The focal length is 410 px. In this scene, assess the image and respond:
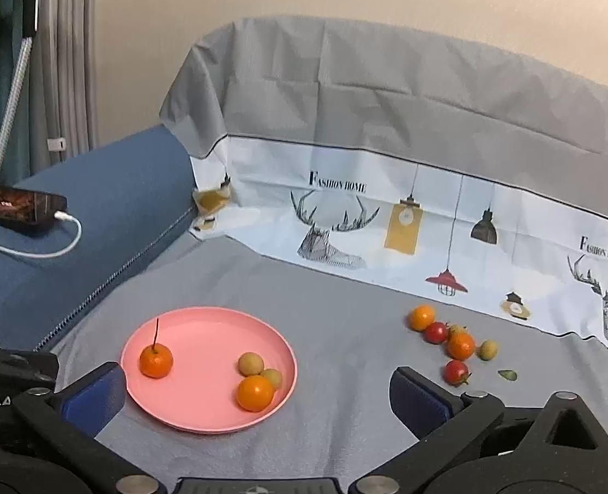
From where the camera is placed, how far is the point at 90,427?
0.305 ft

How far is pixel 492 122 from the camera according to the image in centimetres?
73.6

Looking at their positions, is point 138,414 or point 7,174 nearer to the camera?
point 138,414

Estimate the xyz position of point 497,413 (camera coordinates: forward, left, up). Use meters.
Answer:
(0.080, -0.045, -0.036)

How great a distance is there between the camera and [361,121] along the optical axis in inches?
30.47

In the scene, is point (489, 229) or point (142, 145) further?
point (489, 229)

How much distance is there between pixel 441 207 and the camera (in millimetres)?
786

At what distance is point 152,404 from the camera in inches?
15.23

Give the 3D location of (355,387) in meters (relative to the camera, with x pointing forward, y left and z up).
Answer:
(0.469, -0.065, -0.167)

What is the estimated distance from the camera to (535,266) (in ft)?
2.417

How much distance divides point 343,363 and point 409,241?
357 millimetres

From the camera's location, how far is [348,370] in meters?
0.492

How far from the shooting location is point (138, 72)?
1.011 meters

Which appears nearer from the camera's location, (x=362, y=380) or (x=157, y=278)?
(x=362, y=380)

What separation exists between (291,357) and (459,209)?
0.501m

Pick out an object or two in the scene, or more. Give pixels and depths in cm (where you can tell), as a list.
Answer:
- pink plate (203, 337): 49.3 cm
- small green leaf (507, 374): 51.2 cm
- patterned cloth (452, 229): 78.7 cm
- stem (155, 336)
- phone (6, 207): 38.6 cm

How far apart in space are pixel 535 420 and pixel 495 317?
2.067 feet

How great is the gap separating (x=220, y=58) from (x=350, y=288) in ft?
1.776
